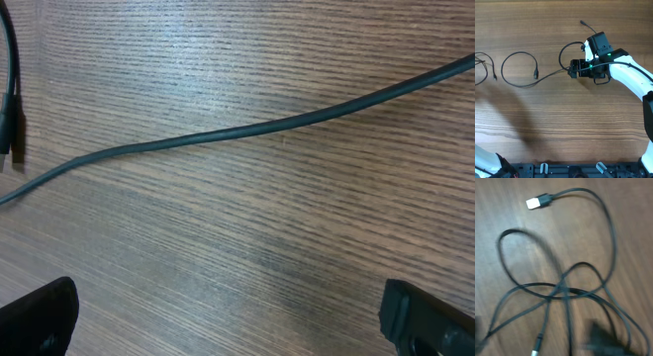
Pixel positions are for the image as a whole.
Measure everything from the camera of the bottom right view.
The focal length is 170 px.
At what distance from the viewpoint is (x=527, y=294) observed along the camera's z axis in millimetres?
230

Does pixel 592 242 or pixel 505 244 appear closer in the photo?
pixel 505 244

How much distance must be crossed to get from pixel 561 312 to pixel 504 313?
0.08 meters

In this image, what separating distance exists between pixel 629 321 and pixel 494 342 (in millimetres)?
188

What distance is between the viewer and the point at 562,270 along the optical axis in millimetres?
243

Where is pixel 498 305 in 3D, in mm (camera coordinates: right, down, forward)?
(-86, 51, 220)

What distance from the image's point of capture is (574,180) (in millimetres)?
257

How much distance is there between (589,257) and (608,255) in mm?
27

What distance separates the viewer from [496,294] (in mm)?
220

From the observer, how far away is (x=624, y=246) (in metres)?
0.27

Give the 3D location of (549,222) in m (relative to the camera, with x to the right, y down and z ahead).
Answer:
(-0.021, -0.063, 0.243)

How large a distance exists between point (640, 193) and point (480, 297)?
0.907 feet

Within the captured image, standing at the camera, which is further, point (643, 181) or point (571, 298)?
point (643, 181)

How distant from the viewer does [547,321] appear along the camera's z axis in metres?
0.23

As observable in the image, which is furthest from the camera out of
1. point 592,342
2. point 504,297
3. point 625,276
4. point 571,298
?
point 625,276

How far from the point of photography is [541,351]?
0.752 feet

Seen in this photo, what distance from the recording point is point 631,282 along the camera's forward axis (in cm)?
26.6

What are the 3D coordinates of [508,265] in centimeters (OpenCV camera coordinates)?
(-7.4, -0.2, 22.7)

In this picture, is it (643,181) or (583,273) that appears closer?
(583,273)

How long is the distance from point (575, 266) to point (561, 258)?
2.3cm

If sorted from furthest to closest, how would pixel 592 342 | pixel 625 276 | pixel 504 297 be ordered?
1. pixel 625 276
2. pixel 504 297
3. pixel 592 342

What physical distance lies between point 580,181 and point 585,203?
33 millimetres

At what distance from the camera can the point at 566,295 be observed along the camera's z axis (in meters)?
0.24
